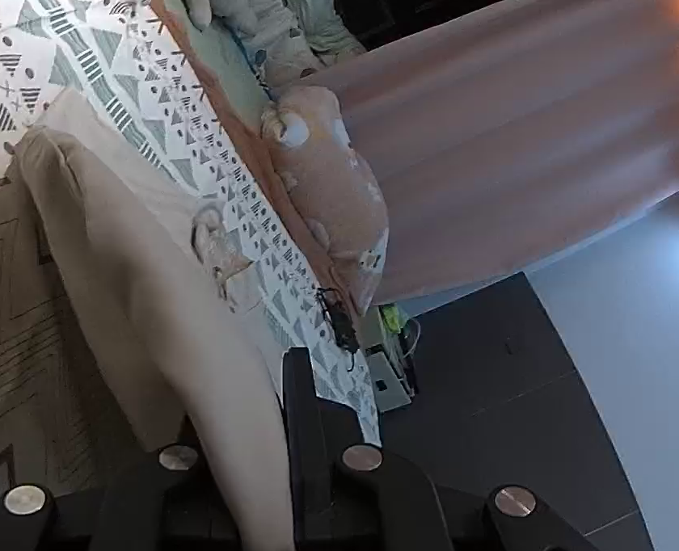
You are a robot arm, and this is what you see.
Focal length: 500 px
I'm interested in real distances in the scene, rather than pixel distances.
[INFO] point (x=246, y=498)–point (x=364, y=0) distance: 2.55 m
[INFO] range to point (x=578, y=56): 1.67 m
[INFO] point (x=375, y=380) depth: 2.03 m
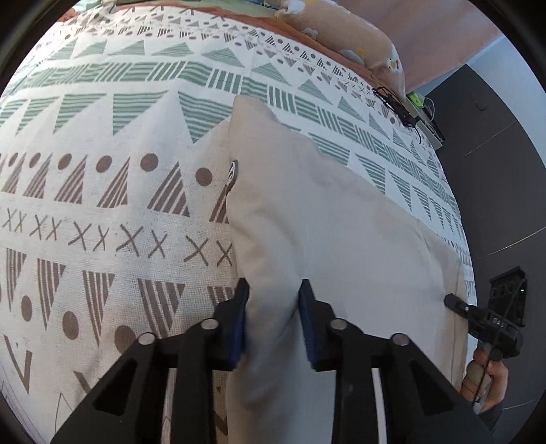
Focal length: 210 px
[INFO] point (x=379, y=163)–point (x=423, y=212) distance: 0.12 m
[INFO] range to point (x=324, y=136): 0.24 m
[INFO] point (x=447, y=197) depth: 0.44 m
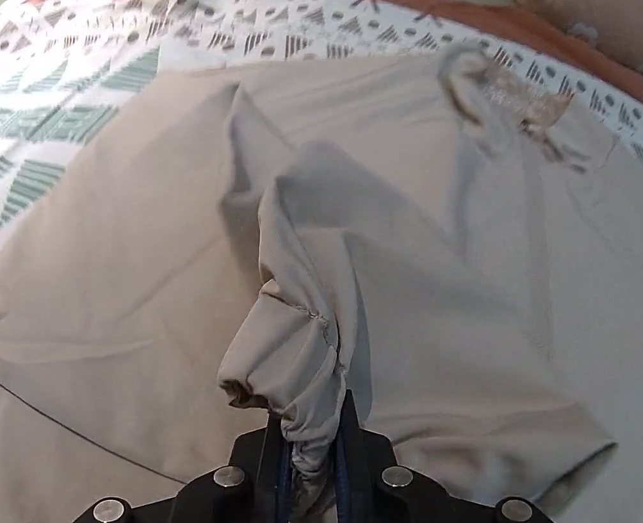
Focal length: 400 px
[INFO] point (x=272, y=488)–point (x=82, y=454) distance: 0.16 m
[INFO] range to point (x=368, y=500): 0.07 m
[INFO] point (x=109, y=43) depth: 0.49 m
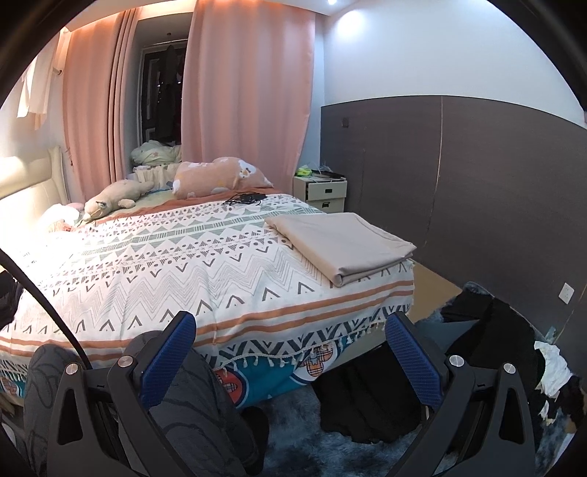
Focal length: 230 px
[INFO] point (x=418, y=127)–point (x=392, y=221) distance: 0.76 m
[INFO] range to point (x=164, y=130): 1.91 m
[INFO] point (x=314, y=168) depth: 2.40 m
